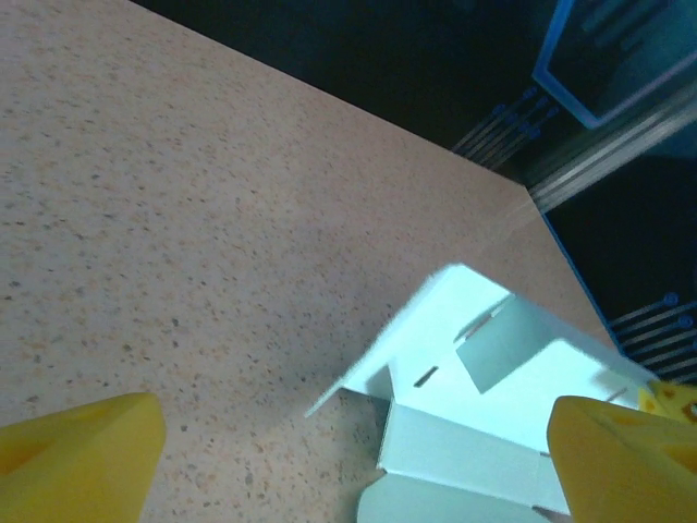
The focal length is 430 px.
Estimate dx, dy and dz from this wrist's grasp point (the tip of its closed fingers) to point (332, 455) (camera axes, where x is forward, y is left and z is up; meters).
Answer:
(0.141, 0.010, -0.074)

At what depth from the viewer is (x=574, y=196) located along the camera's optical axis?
0.767 metres

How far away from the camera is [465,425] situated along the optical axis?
289 mm

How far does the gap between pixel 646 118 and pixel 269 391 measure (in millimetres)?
741

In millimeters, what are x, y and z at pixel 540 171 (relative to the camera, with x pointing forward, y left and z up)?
(745, -340, 158)

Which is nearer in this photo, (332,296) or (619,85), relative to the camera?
(332,296)

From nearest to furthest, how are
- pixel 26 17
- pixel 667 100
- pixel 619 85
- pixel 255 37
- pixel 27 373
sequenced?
pixel 27 373, pixel 26 17, pixel 255 37, pixel 619 85, pixel 667 100

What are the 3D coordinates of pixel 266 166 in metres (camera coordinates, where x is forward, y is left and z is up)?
(0.327, 0.063, 0.073)

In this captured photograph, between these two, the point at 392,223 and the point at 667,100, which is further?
the point at 667,100

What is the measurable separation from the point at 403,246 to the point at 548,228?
46.1cm

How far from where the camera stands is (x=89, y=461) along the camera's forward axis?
0.069m

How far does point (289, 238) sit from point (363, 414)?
129 millimetres

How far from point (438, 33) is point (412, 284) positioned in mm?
266

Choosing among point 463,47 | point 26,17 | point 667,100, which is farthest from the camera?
point 667,100

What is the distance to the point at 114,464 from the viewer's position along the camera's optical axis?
3.02 inches

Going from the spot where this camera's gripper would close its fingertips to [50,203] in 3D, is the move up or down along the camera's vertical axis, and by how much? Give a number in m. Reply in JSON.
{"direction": "up", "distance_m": 0.062}

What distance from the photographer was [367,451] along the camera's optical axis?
25.1 cm

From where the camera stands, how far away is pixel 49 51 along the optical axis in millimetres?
250

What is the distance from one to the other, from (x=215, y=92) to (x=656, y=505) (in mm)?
353

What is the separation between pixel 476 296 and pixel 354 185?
0.208m

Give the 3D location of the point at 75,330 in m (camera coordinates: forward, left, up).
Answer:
(0.184, 0.119, -0.030)

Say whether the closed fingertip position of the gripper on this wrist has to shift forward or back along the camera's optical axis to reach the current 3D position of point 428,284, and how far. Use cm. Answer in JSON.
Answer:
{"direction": "forward", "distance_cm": 11.8}

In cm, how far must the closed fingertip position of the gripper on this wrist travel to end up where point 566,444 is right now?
4.4

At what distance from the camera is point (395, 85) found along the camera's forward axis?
0.479 metres

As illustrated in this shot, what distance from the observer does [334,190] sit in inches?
14.62

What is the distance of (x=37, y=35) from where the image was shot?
25.1cm

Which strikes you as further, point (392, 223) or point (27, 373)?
point (392, 223)
